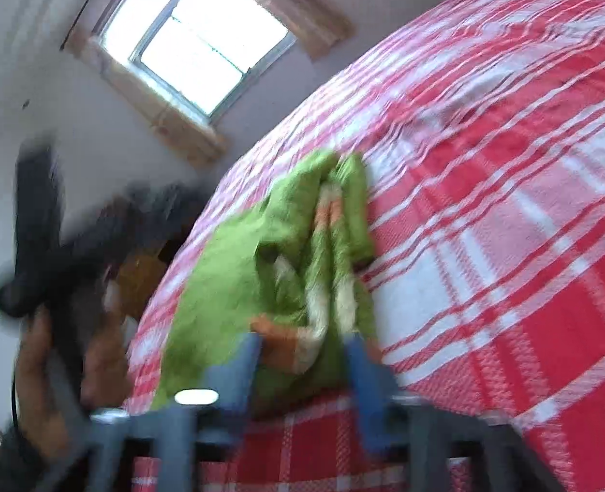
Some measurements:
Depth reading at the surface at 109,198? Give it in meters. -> 2.45 meters.
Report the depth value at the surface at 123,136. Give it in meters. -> 2.19 meters.
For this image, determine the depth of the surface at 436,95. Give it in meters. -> 0.27 meters.
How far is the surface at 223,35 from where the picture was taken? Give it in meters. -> 1.79 meters.
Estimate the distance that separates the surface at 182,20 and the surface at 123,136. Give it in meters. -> 1.14 meters.
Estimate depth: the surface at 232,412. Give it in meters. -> 0.07 meters.
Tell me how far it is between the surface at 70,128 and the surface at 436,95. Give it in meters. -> 3.19 meters.
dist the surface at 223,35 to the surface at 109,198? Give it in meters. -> 1.83 meters.
